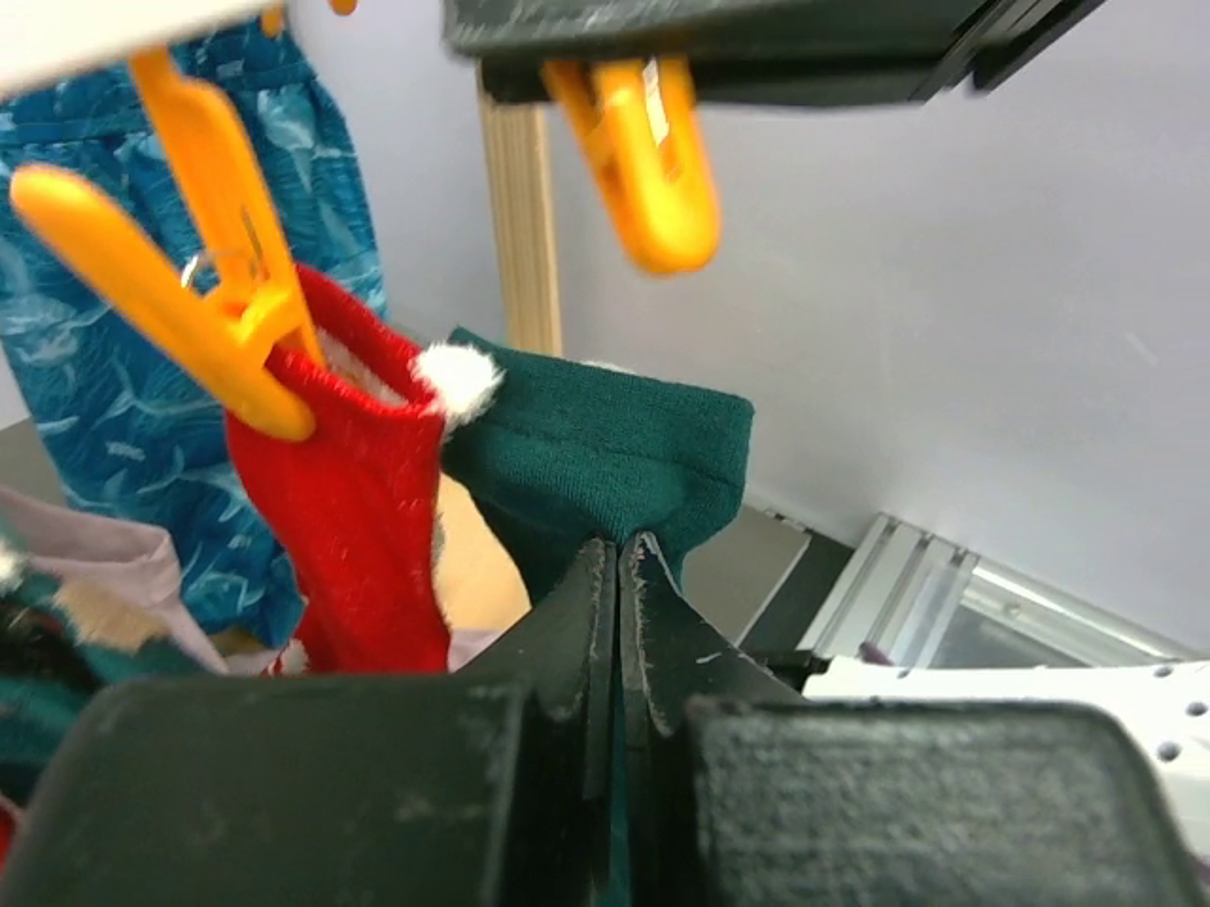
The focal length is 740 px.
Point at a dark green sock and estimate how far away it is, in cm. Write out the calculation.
Position in the image: (581, 452)
Edge pixels: (446, 452), (728, 521)
Apparent size = sqrt((728 - 446)**2 + (521 - 452)**2) = 290 px
Actual size ~ 5.9 cm
Distance = focal length * actual size / apparent size = 740 * 5.9 / 290 = 15.1 cm
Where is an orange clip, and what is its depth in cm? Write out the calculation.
Position in the image: (628, 108)
Edge pixels: (613, 62), (658, 273)
Apparent size = sqrt((658 - 613)**2 + (273 - 62)**2) = 216 px
Actual size ~ 3.3 cm
Distance = focal length * actual size / apparent size = 740 * 3.3 / 216 = 11.3 cm
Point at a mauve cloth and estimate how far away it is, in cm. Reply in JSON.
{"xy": [123, 556], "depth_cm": 37.9}
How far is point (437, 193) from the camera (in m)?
0.73
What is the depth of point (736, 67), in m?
0.13
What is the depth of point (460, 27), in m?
0.11
